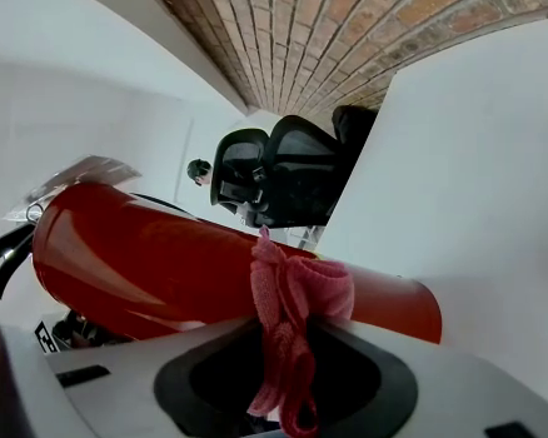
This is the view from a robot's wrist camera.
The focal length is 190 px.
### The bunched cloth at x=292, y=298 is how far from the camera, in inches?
About 3.8 inches from the camera.

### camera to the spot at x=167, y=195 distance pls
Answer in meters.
2.579 meters, roughly.

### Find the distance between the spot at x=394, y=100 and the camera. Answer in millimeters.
The spot at x=394, y=100 sits about 362 millimeters away.

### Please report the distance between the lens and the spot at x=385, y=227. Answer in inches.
It's 11.8 inches away.

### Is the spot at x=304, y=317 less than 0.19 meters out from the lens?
yes

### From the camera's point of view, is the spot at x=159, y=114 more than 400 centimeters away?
no

